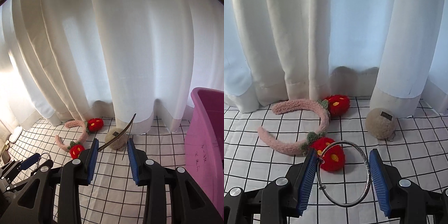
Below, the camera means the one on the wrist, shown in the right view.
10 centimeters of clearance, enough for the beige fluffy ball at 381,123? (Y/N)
Y
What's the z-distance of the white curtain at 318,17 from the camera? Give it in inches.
about 9.4 inches
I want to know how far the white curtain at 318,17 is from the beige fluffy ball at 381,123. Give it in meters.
about 0.236 meters
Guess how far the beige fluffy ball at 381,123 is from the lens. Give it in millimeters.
about 315 millimeters
